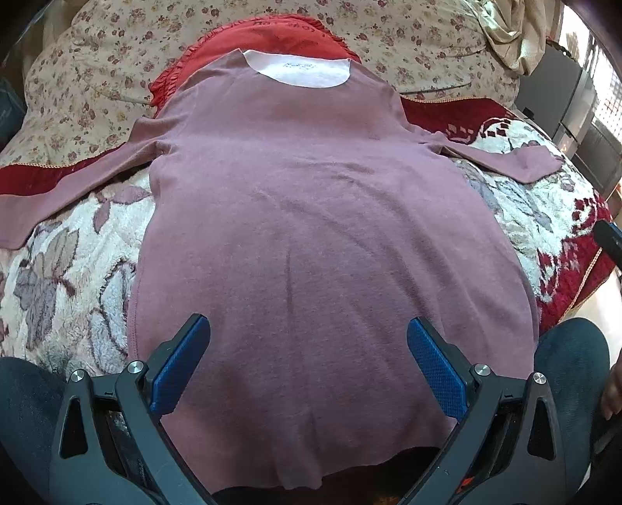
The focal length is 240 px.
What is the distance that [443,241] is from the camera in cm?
19.0

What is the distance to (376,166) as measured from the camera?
24.5 cm

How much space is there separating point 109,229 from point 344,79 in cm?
37.3

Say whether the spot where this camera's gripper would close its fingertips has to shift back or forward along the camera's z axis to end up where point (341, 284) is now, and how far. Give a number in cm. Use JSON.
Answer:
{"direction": "forward", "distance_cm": 2.8}

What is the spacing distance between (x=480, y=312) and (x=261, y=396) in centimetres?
17.7

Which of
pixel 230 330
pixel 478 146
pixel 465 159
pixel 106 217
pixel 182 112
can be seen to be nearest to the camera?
pixel 230 330

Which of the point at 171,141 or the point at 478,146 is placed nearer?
the point at 171,141

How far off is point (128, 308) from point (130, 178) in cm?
17.3

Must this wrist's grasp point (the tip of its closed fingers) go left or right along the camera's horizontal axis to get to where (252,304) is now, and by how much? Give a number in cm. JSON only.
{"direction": "left", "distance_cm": 3.4}

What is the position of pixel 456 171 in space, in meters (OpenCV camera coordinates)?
(0.202, -0.112, 0.267)

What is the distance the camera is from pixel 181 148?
20.7cm

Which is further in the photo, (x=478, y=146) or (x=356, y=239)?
(x=478, y=146)

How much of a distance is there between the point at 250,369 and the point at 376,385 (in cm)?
7.8

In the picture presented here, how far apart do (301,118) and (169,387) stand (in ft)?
1.009

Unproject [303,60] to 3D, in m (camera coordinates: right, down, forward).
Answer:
(-0.007, -0.314, 0.294)

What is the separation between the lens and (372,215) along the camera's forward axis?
19.4 cm

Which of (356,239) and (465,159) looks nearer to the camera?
(356,239)

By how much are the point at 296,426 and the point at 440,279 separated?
145 mm

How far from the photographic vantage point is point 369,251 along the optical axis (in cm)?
17.4

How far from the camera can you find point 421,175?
0.248 meters

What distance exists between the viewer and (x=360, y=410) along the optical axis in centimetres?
12.3

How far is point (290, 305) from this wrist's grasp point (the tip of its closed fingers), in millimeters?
19

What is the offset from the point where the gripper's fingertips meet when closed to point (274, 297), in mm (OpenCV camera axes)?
(-21, -8, 16)

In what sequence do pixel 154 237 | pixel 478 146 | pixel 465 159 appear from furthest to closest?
pixel 478 146 > pixel 465 159 > pixel 154 237

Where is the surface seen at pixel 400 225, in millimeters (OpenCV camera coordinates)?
(78, -24, 191)

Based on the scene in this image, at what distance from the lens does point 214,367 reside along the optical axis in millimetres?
118

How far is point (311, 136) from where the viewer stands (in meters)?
0.269
